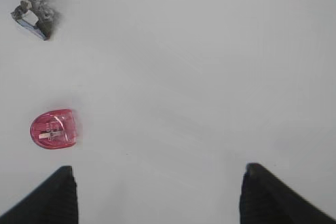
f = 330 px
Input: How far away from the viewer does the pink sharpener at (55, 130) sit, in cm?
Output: 32.0 cm.
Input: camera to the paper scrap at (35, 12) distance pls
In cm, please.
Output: 30.5 cm.
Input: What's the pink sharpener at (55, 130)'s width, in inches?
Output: 1.7 in.
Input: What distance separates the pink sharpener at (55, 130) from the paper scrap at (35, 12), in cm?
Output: 11.0 cm.
